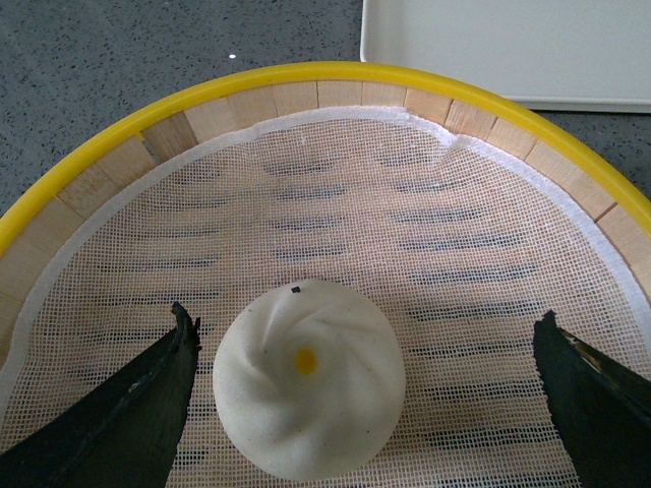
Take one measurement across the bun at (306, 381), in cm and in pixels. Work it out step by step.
True size ≈ 5.3 cm
Endpoints: (216, 404), (402, 358)
Size in pixels = √((402 - 216)² + (404 - 358)²) = 192 px
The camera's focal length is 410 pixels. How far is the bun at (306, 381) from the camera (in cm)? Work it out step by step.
Depth = focal length × true size / size in pixels = 410 × 5.3 / 192 = 11.3 cm
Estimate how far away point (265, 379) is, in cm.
10.3
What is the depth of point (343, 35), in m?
0.254
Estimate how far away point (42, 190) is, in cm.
12.9
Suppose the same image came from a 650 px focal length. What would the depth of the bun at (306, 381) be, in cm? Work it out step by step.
Depth = focal length × true size / size in pixels = 650 × 5.3 / 192 = 17.9 cm
